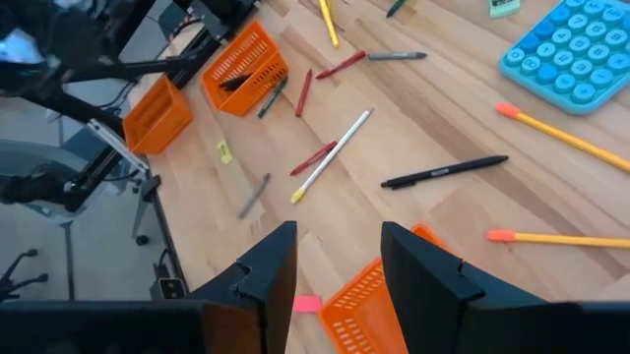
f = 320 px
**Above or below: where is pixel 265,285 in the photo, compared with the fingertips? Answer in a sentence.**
Pixel 265,285 appears below the fingertips in the photo.

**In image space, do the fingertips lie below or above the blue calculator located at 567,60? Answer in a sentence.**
The fingertips appear below the blue calculator located at 567,60 in the image.

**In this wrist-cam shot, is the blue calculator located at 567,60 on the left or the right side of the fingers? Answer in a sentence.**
The blue calculator located at 567,60 lies to the gripper's right.

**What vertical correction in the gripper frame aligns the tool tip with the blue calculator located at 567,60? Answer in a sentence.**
In the gripper frame, the vertical correction needed to align with the blue calculator located at 567,60 is 0.057 m up.

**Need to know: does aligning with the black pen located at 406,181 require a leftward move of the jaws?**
No.

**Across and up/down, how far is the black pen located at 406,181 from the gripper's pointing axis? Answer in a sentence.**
To line the gripper up with the black pen located at 406,181 in its own frame, it should move 0.106 m right and 0.086 m down.

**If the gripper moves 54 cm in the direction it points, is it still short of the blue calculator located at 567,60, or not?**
No.

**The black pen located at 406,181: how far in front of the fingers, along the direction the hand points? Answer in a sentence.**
Only counting the approach direction, the black pen located at 406,181 is forward of the fingertip plane by 0.274 m.

